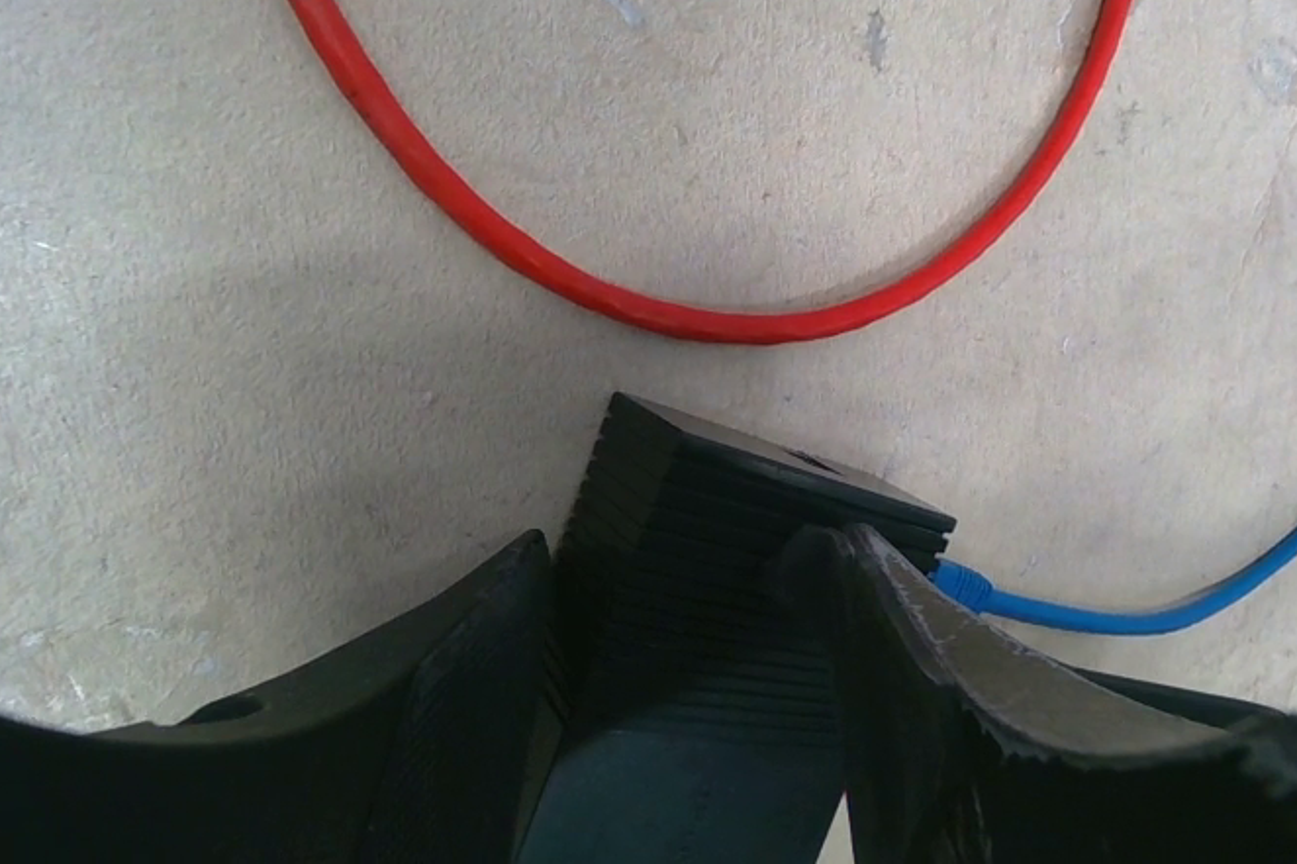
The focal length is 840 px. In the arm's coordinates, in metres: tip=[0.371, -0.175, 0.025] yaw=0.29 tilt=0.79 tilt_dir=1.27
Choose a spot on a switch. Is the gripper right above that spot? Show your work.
Switch: at (727, 512)
Spot straight below the gripper: (702, 539)
Error right in the image ≈ 0.000 m
Error up in the image ≈ 0.008 m
Image right, in the arm's axes = (cos(yaw), sin(yaw)) = (cos(0.29), sin(0.29)) = (0.958, 0.286)
Image up, in the arm's axes = (-sin(yaw), cos(yaw)) = (-0.286, 0.958)
Move = error right × image right + error up × image up = 0.000 × (0.958, 0.286) + 0.008 × (-0.286, 0.958) = (-0.002, 0.008) m
Goal = tip + move = (0.371, -0.175) + (-0.002, 0.008) = (0.369, -0.167) m
Length of the move = √((-0.002)² + 0.008²) = 0.008 m
Lined up (within 0.02 m)? 0.008 < 0.02, so yes
